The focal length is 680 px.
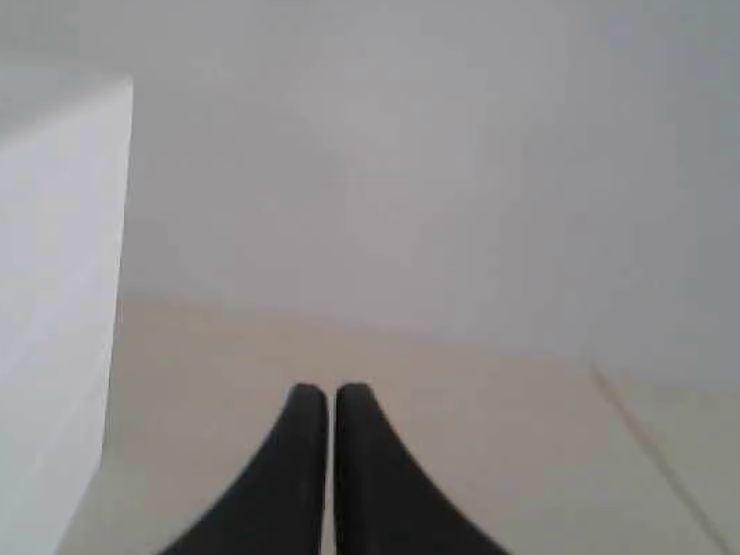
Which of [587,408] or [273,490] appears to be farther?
[587,408]

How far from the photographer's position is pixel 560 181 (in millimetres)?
673

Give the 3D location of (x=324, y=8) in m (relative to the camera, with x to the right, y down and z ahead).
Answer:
(-0.039, -0.232, 0.580)

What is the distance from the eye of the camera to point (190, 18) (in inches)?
22.38

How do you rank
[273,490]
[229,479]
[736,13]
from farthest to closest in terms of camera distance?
[736,13] → [229,479] → [273,490]

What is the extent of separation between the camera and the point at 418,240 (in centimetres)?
68.7

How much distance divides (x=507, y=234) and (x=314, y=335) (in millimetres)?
219

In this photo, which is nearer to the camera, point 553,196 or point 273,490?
point 273,490

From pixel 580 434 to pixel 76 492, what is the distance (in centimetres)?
41.1

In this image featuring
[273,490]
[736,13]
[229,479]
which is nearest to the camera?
[273,490]

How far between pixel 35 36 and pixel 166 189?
168 mm

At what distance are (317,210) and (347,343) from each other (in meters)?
0.13

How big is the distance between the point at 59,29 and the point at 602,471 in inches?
22.63

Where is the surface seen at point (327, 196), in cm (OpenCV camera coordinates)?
(-4.2, -7.9, 65.8)

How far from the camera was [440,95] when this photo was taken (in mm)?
626

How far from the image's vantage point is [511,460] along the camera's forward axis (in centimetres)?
54.4

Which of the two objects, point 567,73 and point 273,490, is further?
point 567,73

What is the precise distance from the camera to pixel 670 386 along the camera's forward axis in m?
0.74

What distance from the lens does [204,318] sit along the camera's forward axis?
2.130 ft

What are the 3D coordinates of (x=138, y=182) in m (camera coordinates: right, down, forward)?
(-0.219, -0.090, 0.633)

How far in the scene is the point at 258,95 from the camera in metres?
0.61

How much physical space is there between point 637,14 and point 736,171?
7.50 inches

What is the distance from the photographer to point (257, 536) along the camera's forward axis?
0.236 feet
